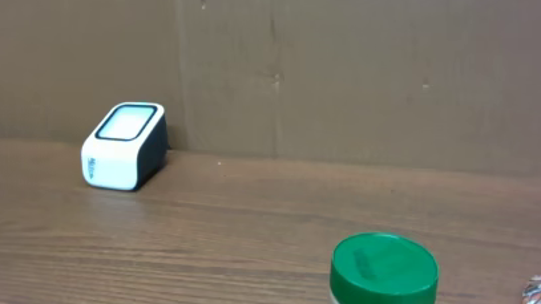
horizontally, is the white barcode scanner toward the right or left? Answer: left
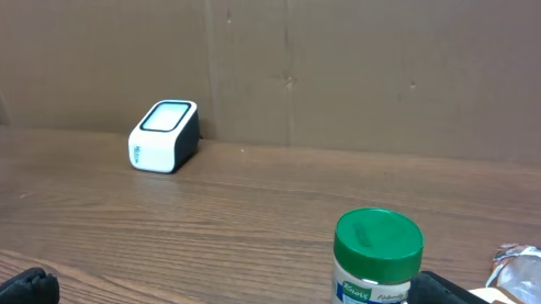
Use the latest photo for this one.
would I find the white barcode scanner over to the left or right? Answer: left
